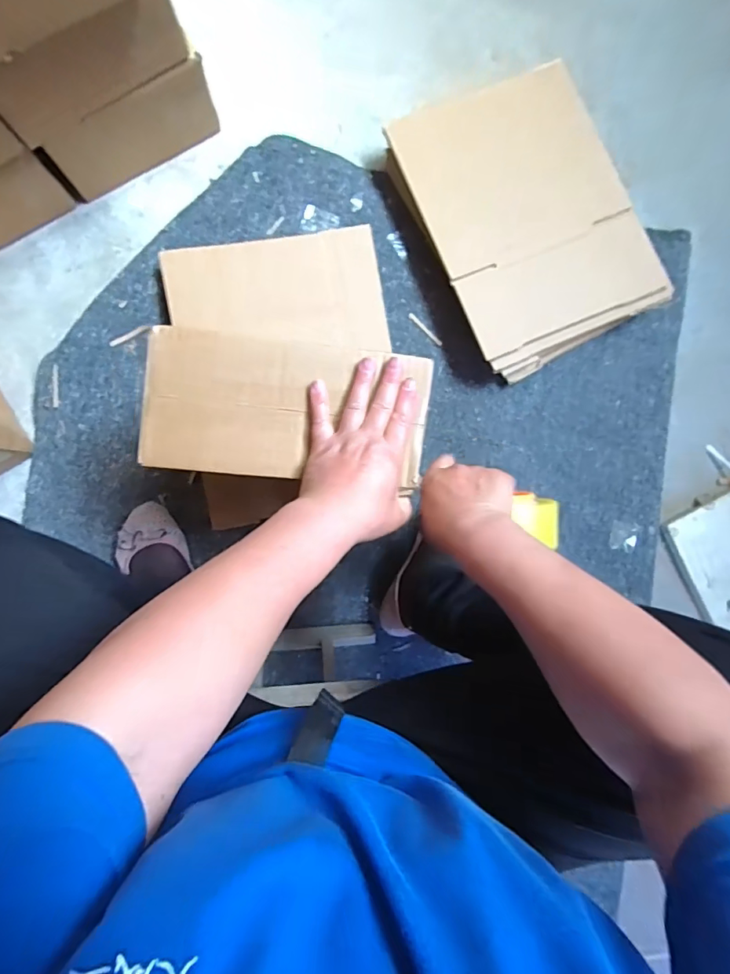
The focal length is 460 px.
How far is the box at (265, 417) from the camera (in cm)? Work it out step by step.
Edges: (143, 395), (425, 425)
Actual span ≈ 26.1 cm
Span in pixels = sqrt((425 - 143)^2 + (425 - 395)^2) = 284 px
Depth = focal length * actual span / span in pixels = 460 * 26.1 / 284 = 42.3 cm
